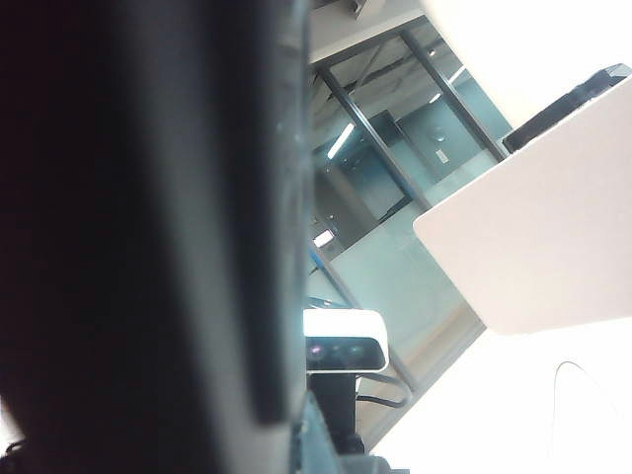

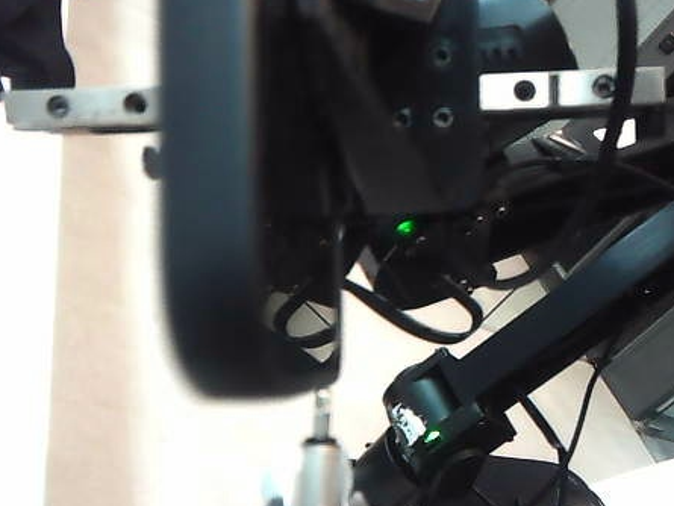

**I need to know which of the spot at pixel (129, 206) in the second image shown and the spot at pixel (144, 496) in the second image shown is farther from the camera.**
the spot at pixel (129, 206) in the second image shown

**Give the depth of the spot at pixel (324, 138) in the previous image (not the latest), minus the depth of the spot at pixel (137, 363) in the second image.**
72.3 inches

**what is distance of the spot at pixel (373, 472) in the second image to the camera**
around 20.8 inches

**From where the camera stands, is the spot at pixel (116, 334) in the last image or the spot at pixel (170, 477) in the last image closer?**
the spot at pixel (170, 477) in the last image

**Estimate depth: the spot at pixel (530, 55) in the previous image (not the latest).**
around 75.9 inches

